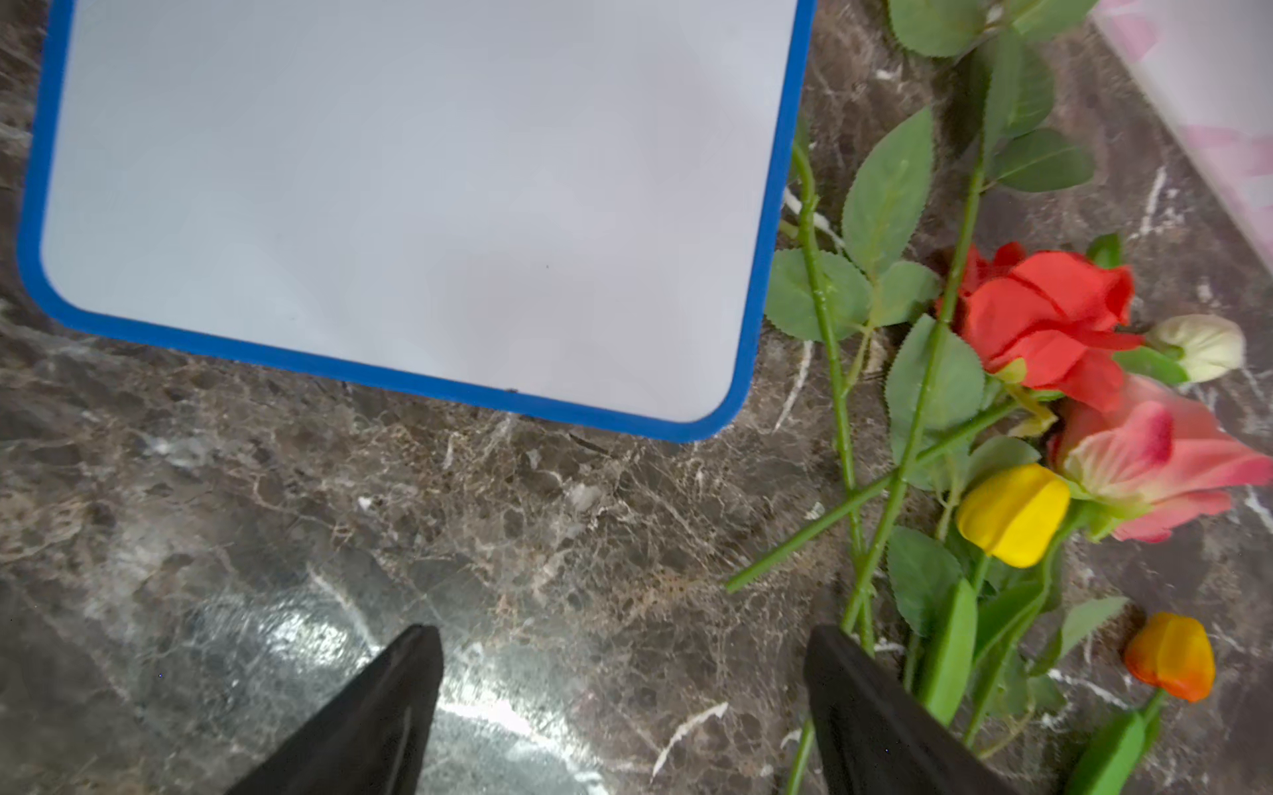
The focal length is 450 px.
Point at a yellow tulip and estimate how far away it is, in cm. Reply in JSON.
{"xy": [1014, 509], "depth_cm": 19.8}
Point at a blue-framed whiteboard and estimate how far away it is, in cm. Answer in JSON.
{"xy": [461, 203], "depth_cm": 12.8}
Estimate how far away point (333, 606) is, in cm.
15.5
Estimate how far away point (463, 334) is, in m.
0.129
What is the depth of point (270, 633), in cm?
15.1
